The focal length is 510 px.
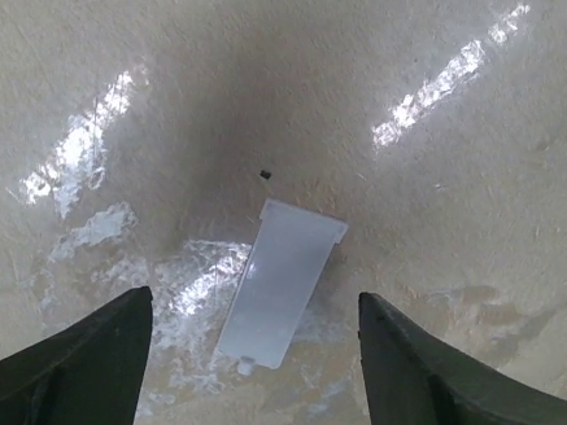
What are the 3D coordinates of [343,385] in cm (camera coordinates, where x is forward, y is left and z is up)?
(18.6, -2.2, -6.4)

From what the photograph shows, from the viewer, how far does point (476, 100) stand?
0.472 ft

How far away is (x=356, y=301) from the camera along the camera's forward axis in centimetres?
17.1

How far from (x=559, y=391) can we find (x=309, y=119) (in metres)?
0.142

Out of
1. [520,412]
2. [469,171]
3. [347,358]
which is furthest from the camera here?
[347,358]

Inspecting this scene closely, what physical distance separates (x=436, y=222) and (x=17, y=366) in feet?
0.400

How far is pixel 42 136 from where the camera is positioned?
0.479 ft

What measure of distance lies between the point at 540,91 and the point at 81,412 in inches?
5.54

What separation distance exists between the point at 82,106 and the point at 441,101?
0.336 ft

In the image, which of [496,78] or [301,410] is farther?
[301,410]

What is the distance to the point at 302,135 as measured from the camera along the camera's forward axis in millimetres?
147

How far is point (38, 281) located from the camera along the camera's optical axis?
166 mm

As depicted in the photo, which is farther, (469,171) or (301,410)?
(301,410)

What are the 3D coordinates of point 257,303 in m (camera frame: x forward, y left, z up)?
(0.171, 0.009, -0.031)

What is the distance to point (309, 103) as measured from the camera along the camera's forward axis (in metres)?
0.144

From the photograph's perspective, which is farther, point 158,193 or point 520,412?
point 158,193

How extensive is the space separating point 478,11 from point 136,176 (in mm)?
107

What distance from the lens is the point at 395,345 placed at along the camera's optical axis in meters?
0.098

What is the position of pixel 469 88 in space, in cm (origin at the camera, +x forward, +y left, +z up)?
(14.3, -5.3, 3.5)

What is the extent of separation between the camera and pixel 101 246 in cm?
16.1

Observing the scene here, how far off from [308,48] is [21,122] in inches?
3.33

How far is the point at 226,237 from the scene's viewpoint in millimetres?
160

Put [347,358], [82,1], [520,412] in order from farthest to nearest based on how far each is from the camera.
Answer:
1. [347,358]
2. [82,1]
3. [520,412]
